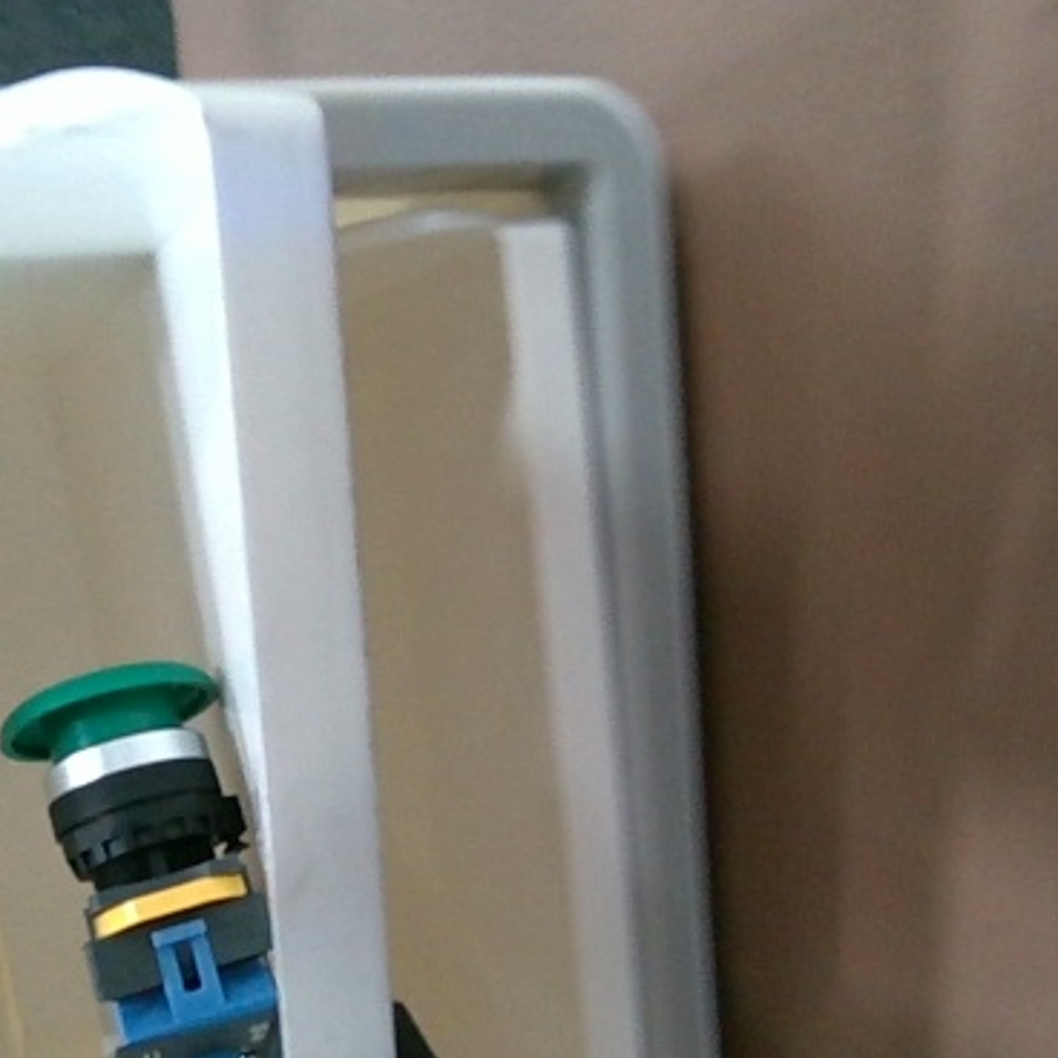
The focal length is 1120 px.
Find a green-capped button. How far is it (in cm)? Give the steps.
Position in the image: (136, 697)
Endpoints: (1, 737), (208, 678)
Size in the image = √((208 − 1)² + (737 − 678)²) = 215 px
Actual size ≈ 3.3 cm
Depth = focal length × actual size / size in the image = 1120 × 3.3 / 215 = 17.2 cm
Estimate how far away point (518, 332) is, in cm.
19.2
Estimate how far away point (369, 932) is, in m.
0.117
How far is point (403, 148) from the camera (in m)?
0.170
